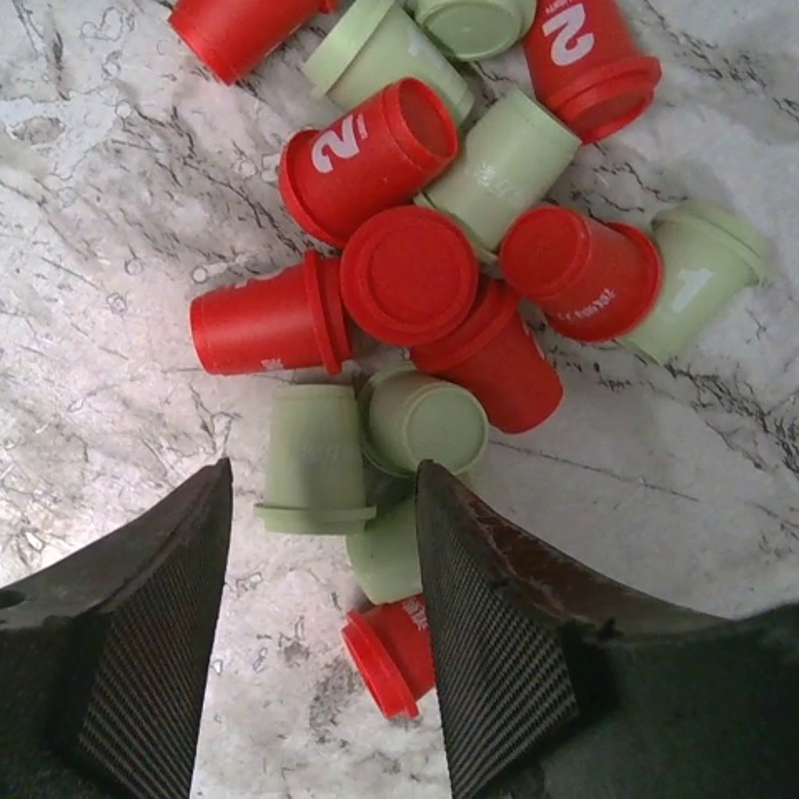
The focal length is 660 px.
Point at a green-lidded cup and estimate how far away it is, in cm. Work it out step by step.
Position in the image: (716, 257)
Opposite edges: (681, 350), (722, 210)
Size in the image = √((722 − 681)² + (350 − 210)²) = 146 px
Real size ≈ 4.2 cm
Depth = focal length × real size / size in the image = 660 × 4.2 / 146 = 19.0 cm
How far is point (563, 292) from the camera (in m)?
0.174
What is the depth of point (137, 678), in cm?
7.7
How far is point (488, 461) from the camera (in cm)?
22.1
